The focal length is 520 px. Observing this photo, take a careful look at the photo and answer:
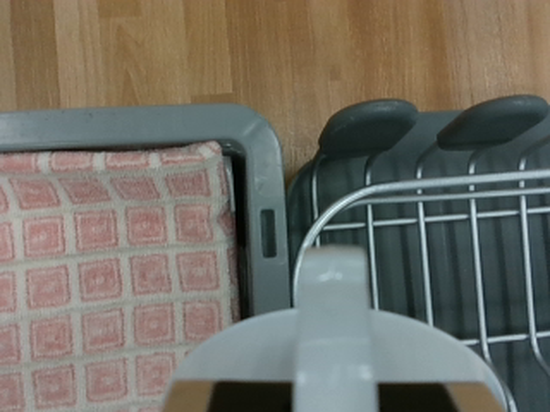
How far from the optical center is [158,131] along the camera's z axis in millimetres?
220

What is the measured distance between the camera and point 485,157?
33.7 cm

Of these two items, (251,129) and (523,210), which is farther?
(523,210)

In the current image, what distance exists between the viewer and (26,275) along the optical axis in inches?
9.12

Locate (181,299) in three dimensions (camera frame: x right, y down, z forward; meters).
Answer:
(-0.046, 0.043, 0.237)

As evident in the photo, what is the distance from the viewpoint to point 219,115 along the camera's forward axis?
22.3 centimetres

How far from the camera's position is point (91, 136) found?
0.22 metres

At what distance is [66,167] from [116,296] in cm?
6.1

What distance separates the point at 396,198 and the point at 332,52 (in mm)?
133

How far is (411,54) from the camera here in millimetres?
356

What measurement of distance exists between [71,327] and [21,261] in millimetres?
36

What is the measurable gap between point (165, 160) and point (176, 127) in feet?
0.05

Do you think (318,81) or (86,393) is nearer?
(86,393)

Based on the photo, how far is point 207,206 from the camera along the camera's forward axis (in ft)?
0.76

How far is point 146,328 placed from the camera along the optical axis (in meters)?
0.24

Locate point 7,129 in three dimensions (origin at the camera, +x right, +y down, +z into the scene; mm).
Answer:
(-112, -31, 214)

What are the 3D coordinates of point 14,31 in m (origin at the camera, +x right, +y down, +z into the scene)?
(-0.169, -0.109, 0.331)

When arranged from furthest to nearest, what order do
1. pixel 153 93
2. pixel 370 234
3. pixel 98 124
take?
pixel 153 93 > pixel 370 234 > pixel 98 124

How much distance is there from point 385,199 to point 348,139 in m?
0.05

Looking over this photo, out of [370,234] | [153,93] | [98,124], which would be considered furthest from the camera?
[153,93]

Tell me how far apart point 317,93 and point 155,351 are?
19.6cm

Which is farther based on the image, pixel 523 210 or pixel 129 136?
pixel 523 210

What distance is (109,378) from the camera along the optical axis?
235 mm
